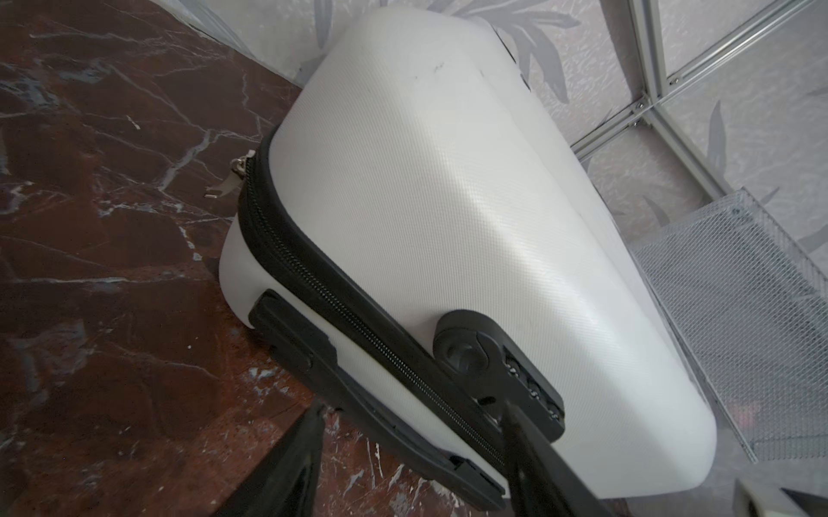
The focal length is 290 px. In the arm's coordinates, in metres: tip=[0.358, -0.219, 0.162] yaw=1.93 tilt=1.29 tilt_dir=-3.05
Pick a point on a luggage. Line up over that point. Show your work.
Luggage: at (429, 272)
Where the gripper would land: (241, 476)
Offset right in the picture: about 0.003 m
Offset up in the picture: about 0.056 m
Picture right, in the arm's axes = (cos(yaw), sin(yaw)) = (cos(1.93), sin(1.93)) = (-0.352, 0.936)
Picture up, in the arm's axes = (-sin(yaw), cos(yaw)) = (-0.936, -0.352)
Move = offset right * picture right + offset up * picture up = 0.003 * (-0.352, 0.936) + 0.056 * (-0.936, -0.352) = (-0.053, -0.017) m
New position = tip + move = (0.358, -0.219) + (-0.053, -0.017) = (0.305, -0.236) m
Length of the move = sqrt((-0.053)^2 + (-0.017)^2) = 0.056 m
Lined up before moving (within 0.02 m)? 0.056 >= 0.02, so no
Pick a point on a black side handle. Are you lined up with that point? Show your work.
Black side handle: at (303, 350)
Where the gripper would land: (241, 476)
Offset right in the picture: about -0.010 m, after correcting for the viewing angle (in raw pixels, the point is right of the landing spot)
Offset up in the picture: about 0.048 m
Picture right, in the arm's axes = (cos(yaw), sin(yaw)) = (cos(1.93), sin(1.93)) = (-0.352, 0.936)
Picture up, in the arm's axes = (-sin(yaw), cos(yaw)) = (-0.936, -0.352)
Move = offset right * picture right + offset up * picture up = -0.010 * (-0.352, 0.936) + 0.048 * (-0.936, -0.352) = (-0.041, -0.026) m
New position = tip + move = (0.358, -0.219) + (-0.041, -0.026) = (0.317, -0.245) m
Length of the move = sqrt((-0.041)^2 + (-0.026)^2) = 0.049 m
Lined up (within 0.02 m)? 0.049 >= 0.02, so no
